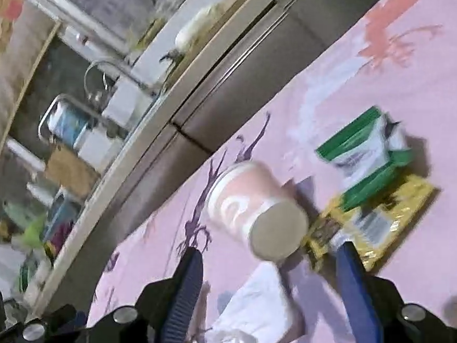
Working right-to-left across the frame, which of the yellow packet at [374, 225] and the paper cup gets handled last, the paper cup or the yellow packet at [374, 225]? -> the paper cup
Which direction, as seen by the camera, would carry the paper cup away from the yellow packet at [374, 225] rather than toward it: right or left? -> left
